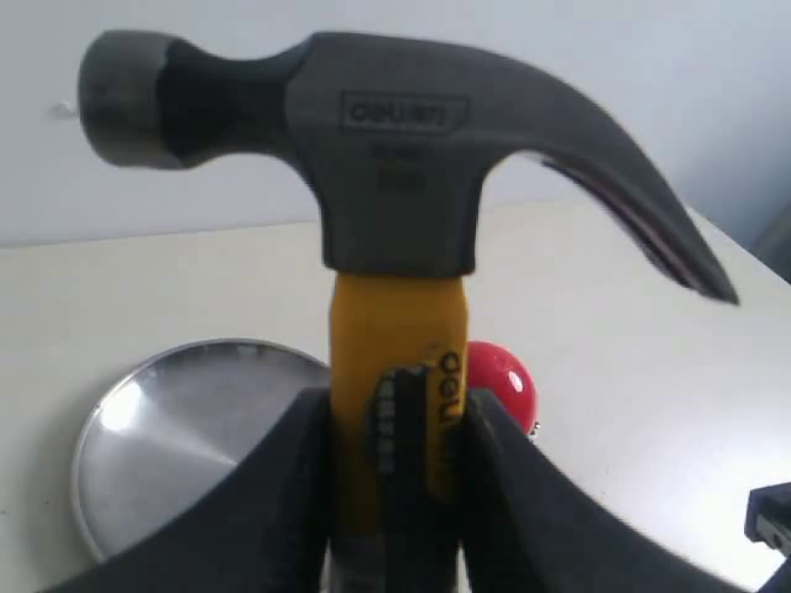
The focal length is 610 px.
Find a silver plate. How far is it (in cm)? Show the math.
Position in the image: (177, 423)
Edges: (74, 513), (272, 343)
Apparent span = √((272 − 74)² + (513 − 343)²) = 261 px
Actual span ≈ 18.1 cm
Depth = focal length × actual span / apparent span = 610 × 18.1 / 261 = 42.3 cm
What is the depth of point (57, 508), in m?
0.363
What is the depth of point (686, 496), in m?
0.517
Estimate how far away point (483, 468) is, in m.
0.089
